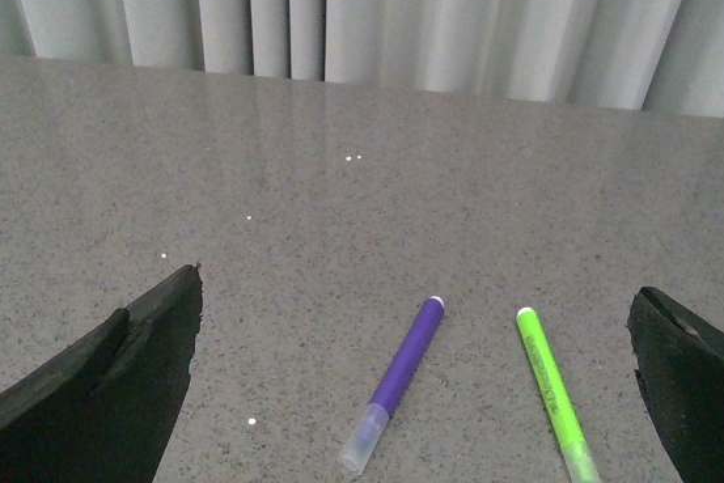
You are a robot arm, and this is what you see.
Where does the purple pen located at x=359, y=447 lie vertically with respect to the gripper's line of approach, according to the wrist camera (centimetres)? Return JSON. Use signs: + is down.
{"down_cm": 20.7}
How far must I translate sideways so my jaws align with the purple pen located at x=359, y=447 (centimetres)? Return JSON. Positive means left.
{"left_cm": 1.2}
Tell me the along-axis distance from the gripper's tips to the purple pen located at x=359, y=447. [centimetres] Return JSON.
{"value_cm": 9.8}
Would you need to slide right to line up with the green marker located at x=554, y=392? Return JSON.
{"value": true}
Looking at the wrist feed, should the fingers be moved up or down to point at the green marker located at x=554, y=392? Return JSON.
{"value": "down"}
what's the forward distance to the green marker located at x=554, y=392 from the fingertips along the gripper's axis
[centimetres] Return JSON.
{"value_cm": 13.2}
